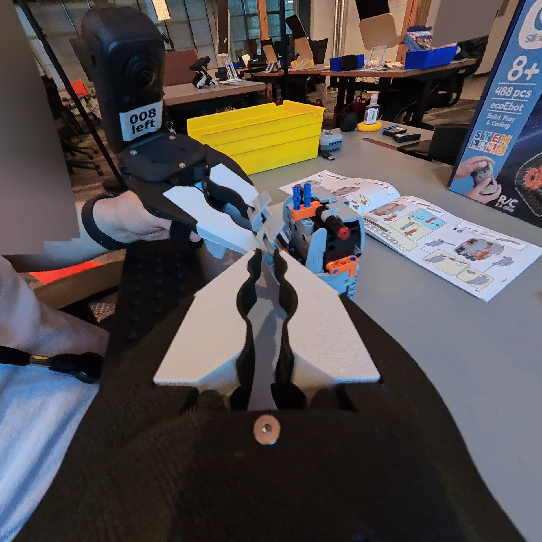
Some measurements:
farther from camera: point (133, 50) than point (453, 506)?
yes

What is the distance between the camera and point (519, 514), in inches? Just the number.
4.9

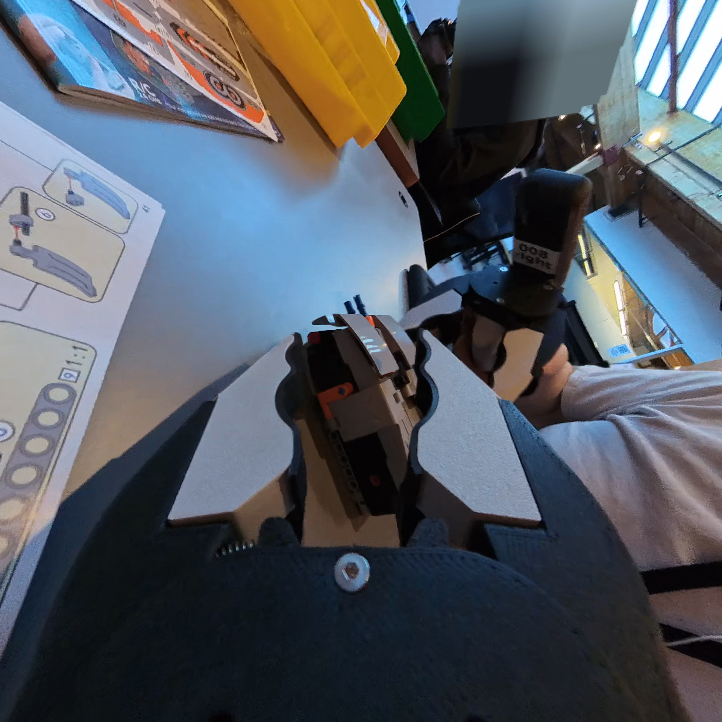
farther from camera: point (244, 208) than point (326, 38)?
no

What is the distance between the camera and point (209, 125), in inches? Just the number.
8.1

